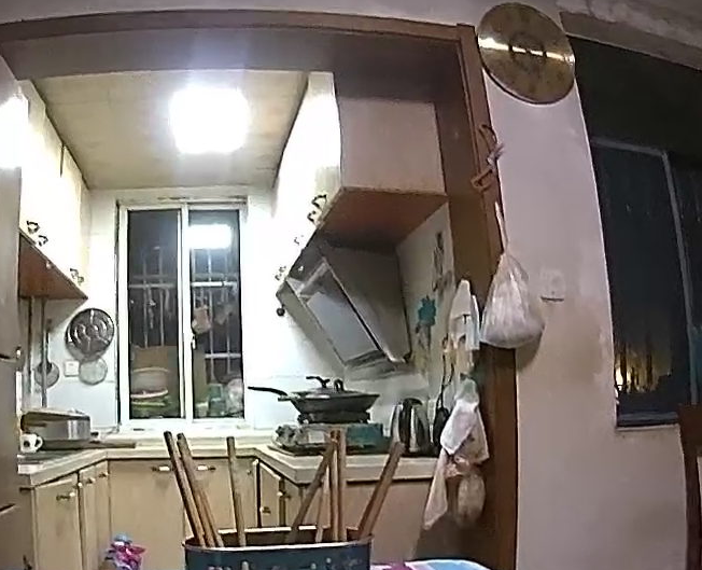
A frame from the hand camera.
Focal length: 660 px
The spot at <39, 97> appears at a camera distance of 2.51 m.
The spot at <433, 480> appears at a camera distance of 1.88 m.
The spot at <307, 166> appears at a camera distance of 2.72 m.
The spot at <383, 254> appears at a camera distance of 2.79 m.
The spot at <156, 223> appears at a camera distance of 3.98 m.
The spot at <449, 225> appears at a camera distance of 2.15 m.
